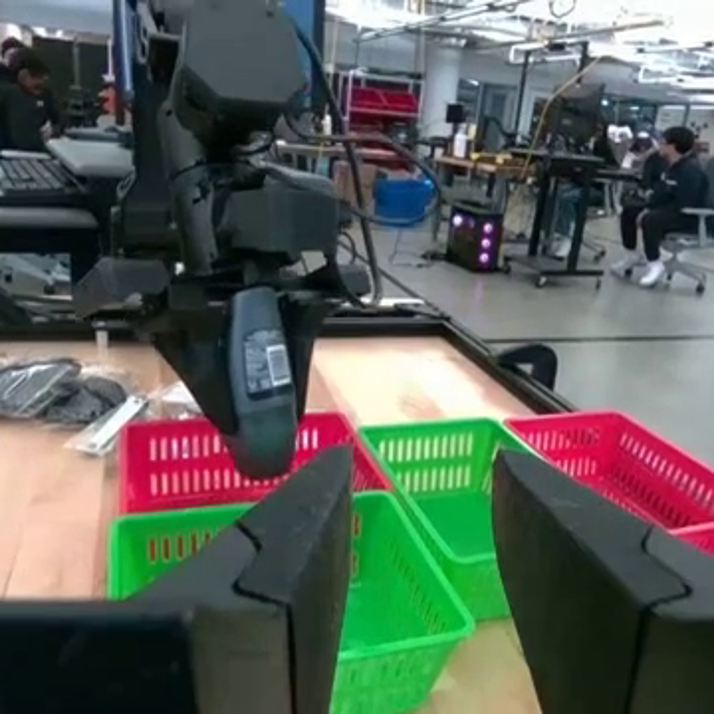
How far are the gripper fingertips from the green tray at (407, 621)? Round it. Spell it out. Ten inches.
